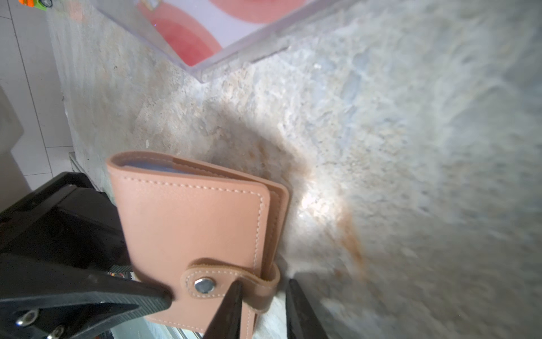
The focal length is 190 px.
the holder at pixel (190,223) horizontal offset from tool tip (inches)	left 1.2
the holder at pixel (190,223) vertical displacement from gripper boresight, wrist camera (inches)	up 1.4
